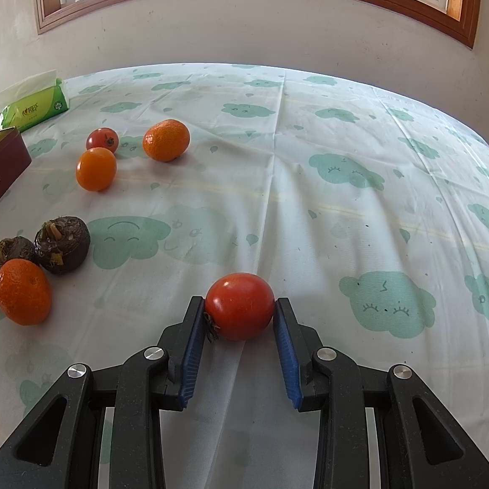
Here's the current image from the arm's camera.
Which side of the red tomato seen at <239, 305>, right or left from the camera's view, can a gripper come in from sideways with no risk of bumping the small tomato seen at <103, 139>?
right
If this photo were flipped upside down, would the red tomato seen at <239, 305> appear above the small tomato seen at <103, 139>?
yes
Panning a tight window horizontally from the red tomato seen at <239, 305> toward the small tomato seen at <103, 139>: is that a pan to the left or right?
left
Suppose a depth-based mist overlay is applied to the picture. Which of the small tomato seen at <103, 139> or the red tomato seen at <239, 305> would be hidden less by the mist?
the red tomato
Which is safer from a crop that removes the top part of the photo, the small tomato seen at <103, 139> or the red tomato seen at <239, 305>?
the red tomato
